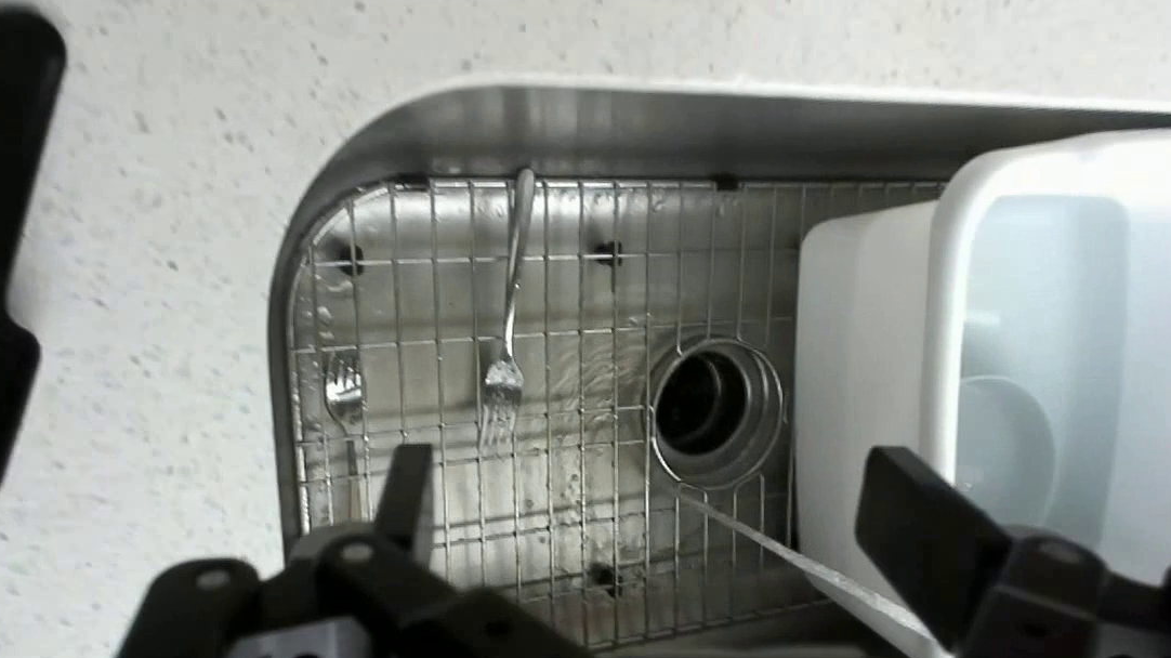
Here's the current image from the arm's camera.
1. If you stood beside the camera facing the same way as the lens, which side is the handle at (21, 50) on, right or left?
left
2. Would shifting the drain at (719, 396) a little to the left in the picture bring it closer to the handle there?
yes
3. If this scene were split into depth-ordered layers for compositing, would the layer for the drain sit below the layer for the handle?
yes
